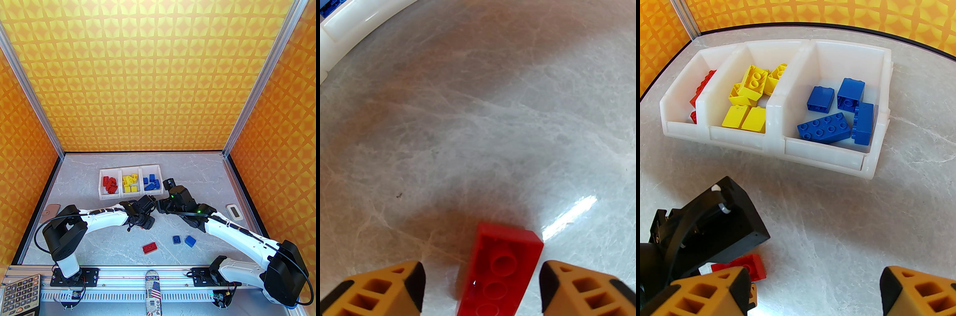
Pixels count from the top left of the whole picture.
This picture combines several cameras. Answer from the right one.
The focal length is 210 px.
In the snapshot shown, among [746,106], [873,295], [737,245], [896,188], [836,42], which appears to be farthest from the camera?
[746,106]

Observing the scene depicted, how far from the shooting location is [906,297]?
5.7 centimetres

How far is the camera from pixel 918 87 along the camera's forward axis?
0.971 ft

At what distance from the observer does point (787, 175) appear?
0.270 m

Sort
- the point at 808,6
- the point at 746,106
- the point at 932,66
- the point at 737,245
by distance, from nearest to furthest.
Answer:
the point at 737,245, the point at 746,106, the point at 932,66, the point at 808,6

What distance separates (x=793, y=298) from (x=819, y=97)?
0.272 m

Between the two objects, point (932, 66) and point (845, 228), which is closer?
point (845, 228)

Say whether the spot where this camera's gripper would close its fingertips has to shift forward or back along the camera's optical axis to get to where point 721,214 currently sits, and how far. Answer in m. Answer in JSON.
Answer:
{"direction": "forward", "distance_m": 0.027}

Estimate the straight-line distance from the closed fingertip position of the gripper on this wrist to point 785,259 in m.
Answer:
0.153

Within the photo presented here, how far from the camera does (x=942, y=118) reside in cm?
26.3

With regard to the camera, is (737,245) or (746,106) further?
(746,106)

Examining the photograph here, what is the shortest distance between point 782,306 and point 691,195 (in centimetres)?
20.9

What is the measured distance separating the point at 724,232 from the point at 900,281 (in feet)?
0.316

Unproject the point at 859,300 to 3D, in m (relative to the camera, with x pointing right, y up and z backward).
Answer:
(0.068, -0.161, -0.184)

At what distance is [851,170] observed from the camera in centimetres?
22.4

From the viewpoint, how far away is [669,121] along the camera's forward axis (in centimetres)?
32.2

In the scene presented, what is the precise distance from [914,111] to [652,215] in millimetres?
477

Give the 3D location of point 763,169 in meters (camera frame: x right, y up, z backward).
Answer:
(-0.047, -0.015, -0.282)

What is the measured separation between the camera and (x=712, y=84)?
10.73 inches

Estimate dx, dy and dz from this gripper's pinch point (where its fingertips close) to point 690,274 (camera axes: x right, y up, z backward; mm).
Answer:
(-83, -24, -23)

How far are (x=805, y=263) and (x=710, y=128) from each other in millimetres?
219

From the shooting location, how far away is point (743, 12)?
487 millimetres

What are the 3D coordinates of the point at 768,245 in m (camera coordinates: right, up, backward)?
(-0.037, -0.106, -0.235)

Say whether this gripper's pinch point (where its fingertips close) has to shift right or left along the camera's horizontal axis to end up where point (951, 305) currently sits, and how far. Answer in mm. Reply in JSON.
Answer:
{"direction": "right", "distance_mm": 48}

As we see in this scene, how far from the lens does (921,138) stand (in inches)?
10.05

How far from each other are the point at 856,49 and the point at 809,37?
0.680 ft

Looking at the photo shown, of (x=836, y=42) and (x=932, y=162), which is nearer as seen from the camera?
(x=932, y=162)
